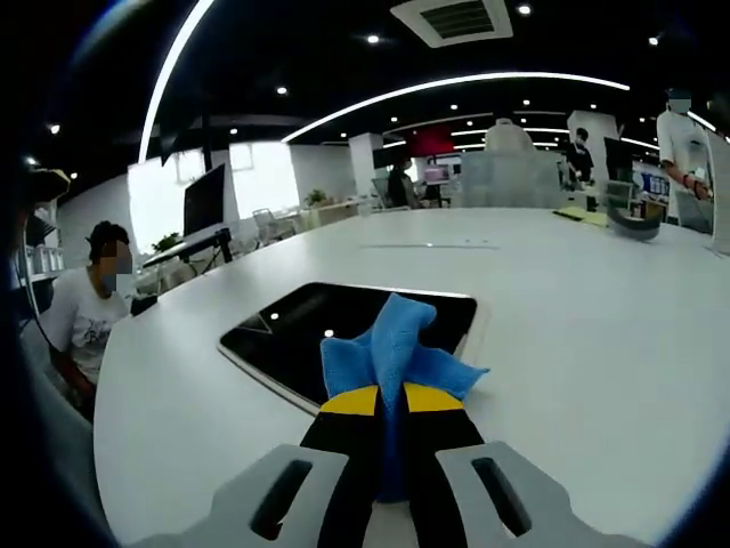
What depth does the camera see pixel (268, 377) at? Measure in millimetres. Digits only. 156
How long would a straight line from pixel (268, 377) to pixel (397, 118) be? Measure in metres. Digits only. 6.191
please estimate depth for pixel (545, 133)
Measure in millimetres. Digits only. 4473
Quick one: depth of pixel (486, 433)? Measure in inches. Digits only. 3.8
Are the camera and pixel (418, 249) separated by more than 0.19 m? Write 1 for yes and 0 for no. 1
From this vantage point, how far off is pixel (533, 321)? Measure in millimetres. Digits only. 173
